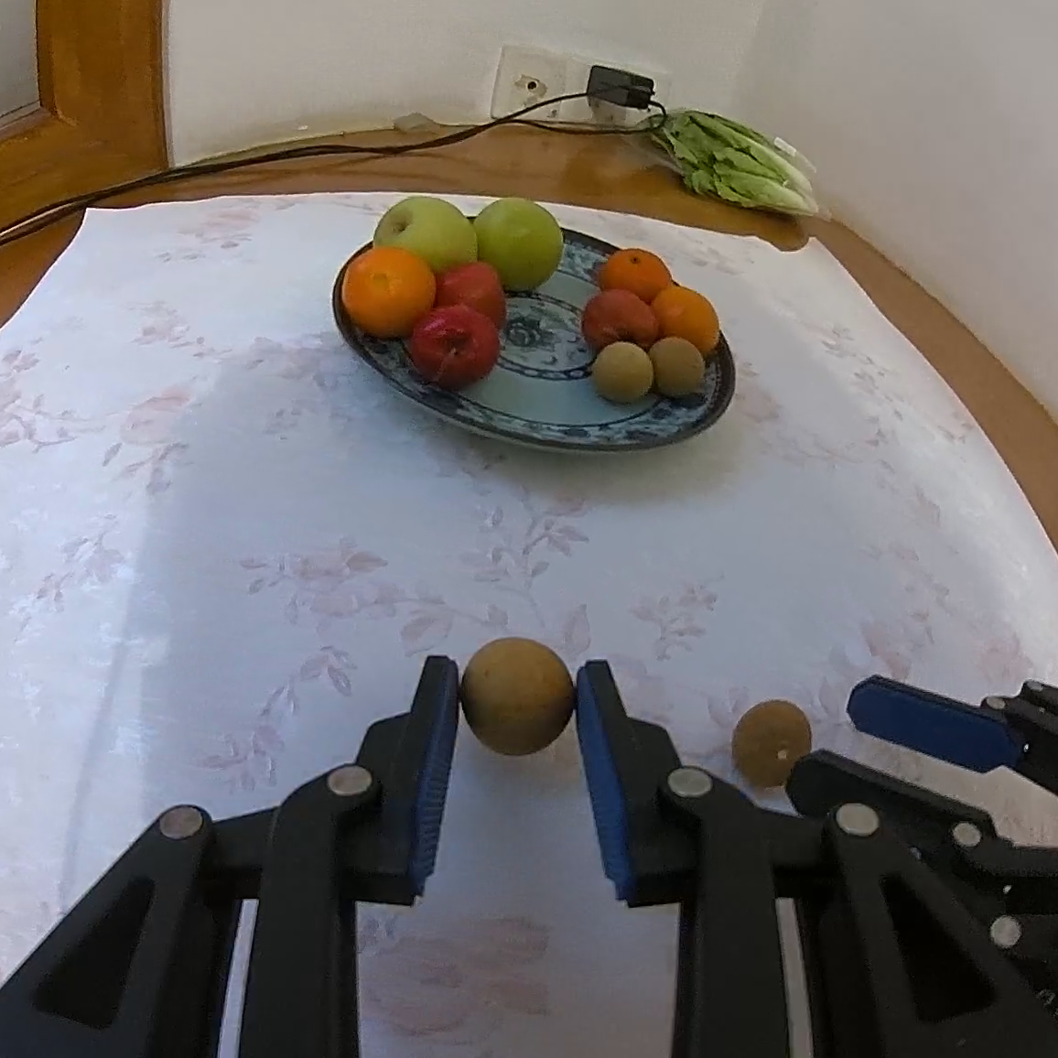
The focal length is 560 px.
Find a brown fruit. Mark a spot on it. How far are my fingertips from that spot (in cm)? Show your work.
Where the fingertips would meet: pixel (511, 676), depth ≈ 13.1 cm
Brown fruit: pixel (516, 691), depth ≈ 11.5 cm
Forward = object depth - fingertip depth = 11.5 - 13.1 = -1.6 cm
Right of the fingertips ≈ 0.1 cm
Down from the fingertips ≈ -0.1 cm
Straight-line distance = √(forward² + right² + down²) = √((-1.6)² + 0.1² + (-0.1)²) = 1.6 cm
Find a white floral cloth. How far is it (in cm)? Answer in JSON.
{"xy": [186, 546], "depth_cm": 14.8}
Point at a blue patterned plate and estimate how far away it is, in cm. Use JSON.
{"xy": [536, 398], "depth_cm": 20.9}
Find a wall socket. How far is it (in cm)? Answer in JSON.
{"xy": [532, 76], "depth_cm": 45.2}
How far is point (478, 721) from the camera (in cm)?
11.6
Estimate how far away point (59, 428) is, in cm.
16.1
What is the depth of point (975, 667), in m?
0.18
